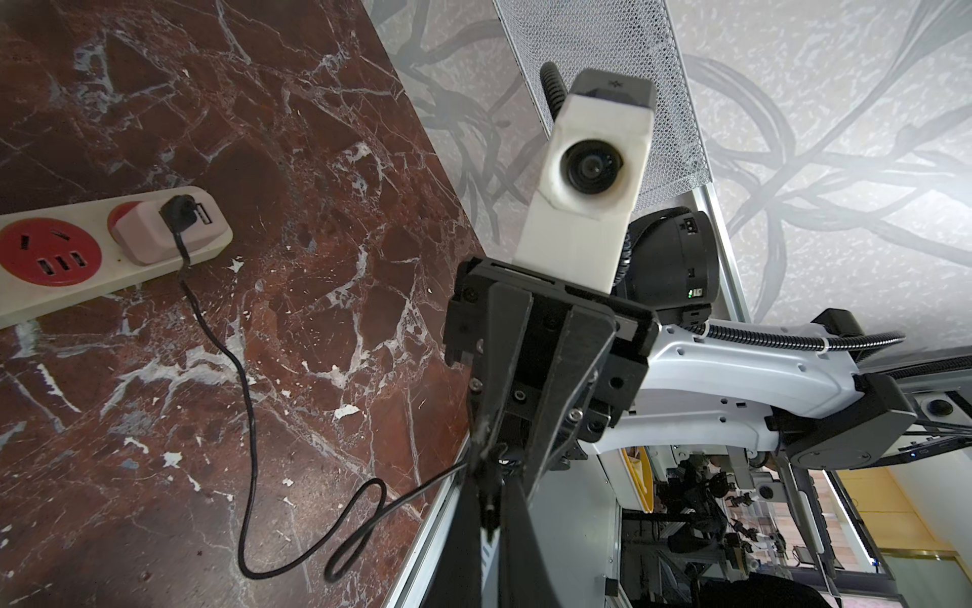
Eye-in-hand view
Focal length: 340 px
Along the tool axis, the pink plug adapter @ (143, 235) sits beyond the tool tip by 12.7 centimetres.
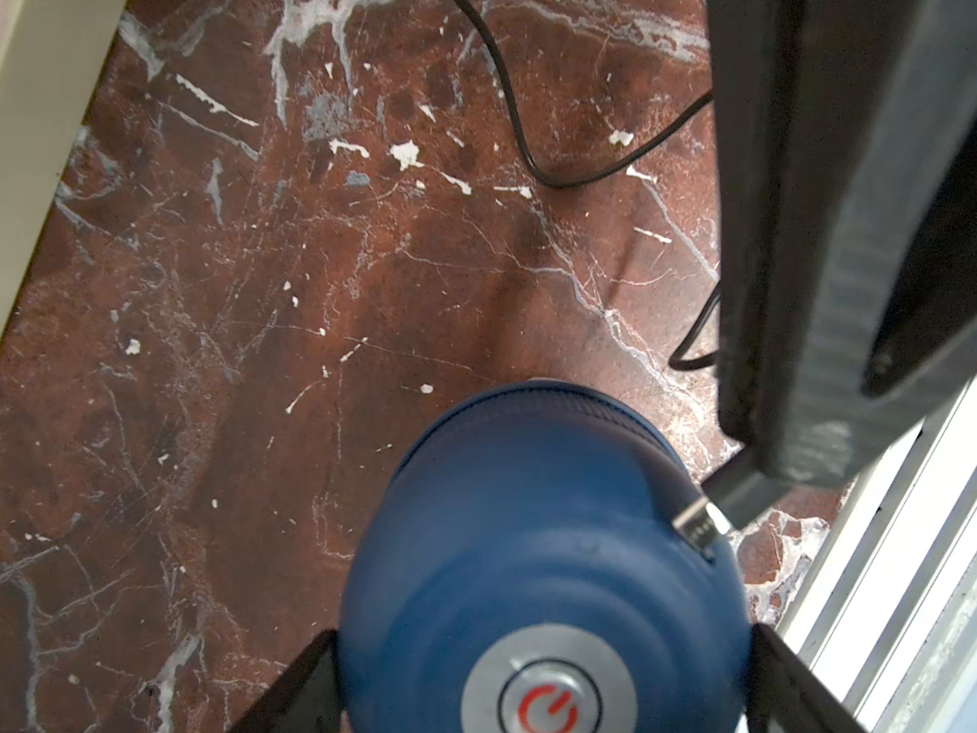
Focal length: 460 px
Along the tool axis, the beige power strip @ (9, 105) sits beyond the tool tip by 10.8 centimetres.
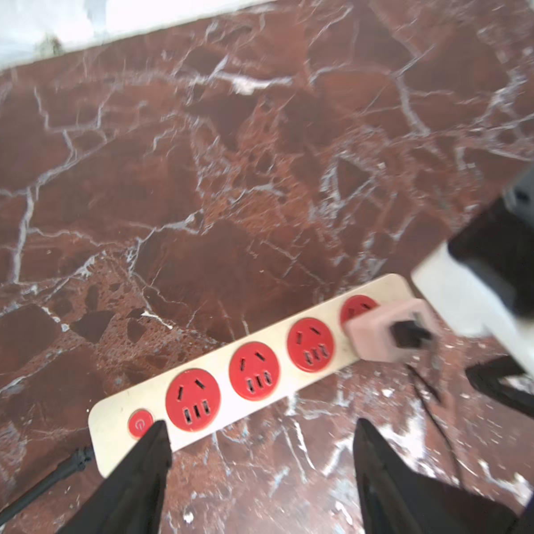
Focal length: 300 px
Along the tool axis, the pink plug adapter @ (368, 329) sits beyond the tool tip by 8.7 centimetres.
